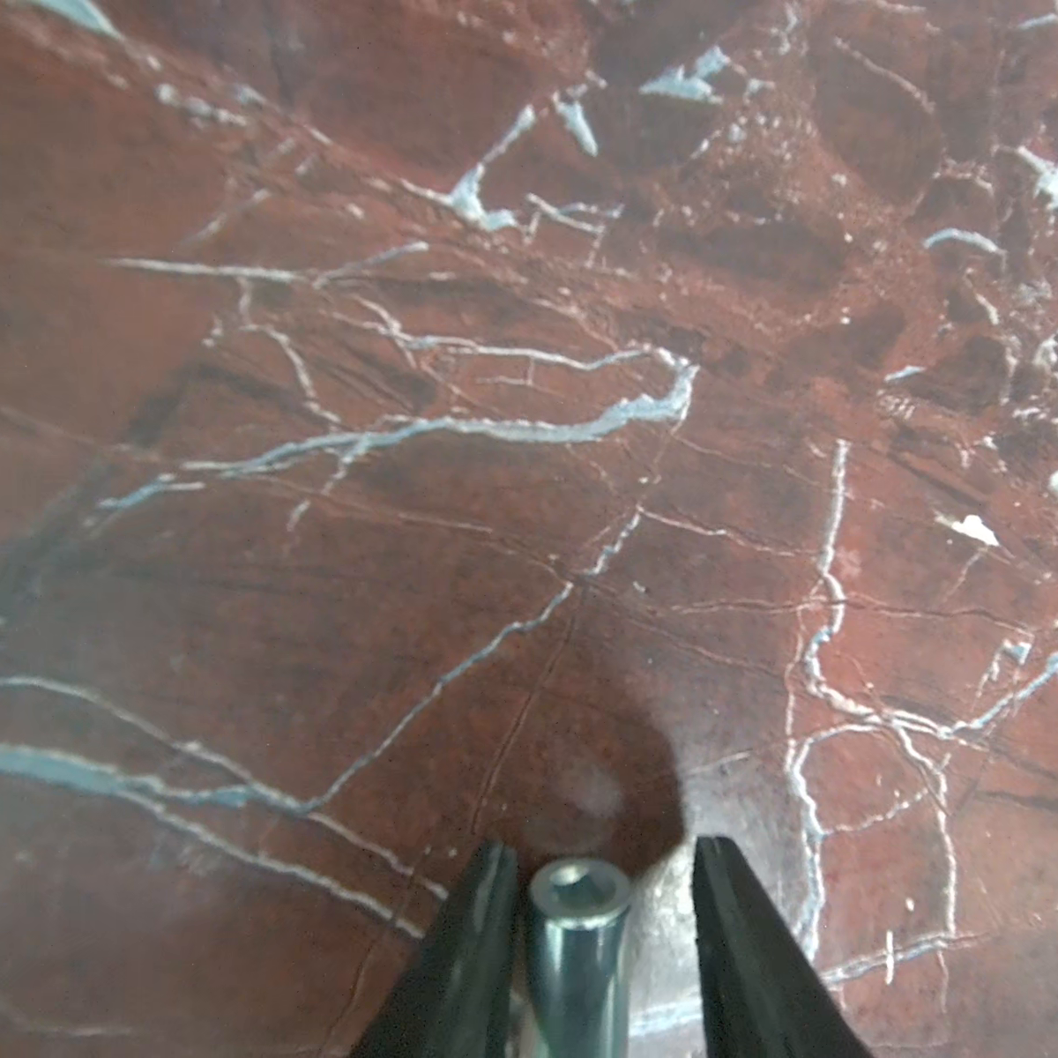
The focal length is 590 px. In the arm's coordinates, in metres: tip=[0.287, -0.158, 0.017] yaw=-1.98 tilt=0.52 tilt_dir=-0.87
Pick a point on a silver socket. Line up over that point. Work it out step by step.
Silver socket: pixel (576, 923)
Going straight down, the gripper lands at: (603, 861)
Gap right in the picture ≈ -0.006 m
Gap up in the picture ≈ -0.005 m
Picture right, in the arm's axes = (cos(yaw), sin(yaw)) = (cos(-1.98), sin(-1.98)) = (-0.398, -0.917)
Picture up, in the arm's axes = (-sin(yaw), cos(yaw)) = (0.917, -0.398)
Move = gap right × picture right + gap up × picture up = -0.006 × (-0.398, -0.917) + (-0.005) × (0.917, -0.398) = (-0.002, 0.007) m
Target = tip + move = (0.287, -0.158) + (-0.002, 0.007) = (0.285, -0.151) m
Length of the move = √((-0.002)² + 0.007²) = 0.007 m
Lined up before moving (within 0.02 m)? 0.007 < 0.02, so yes
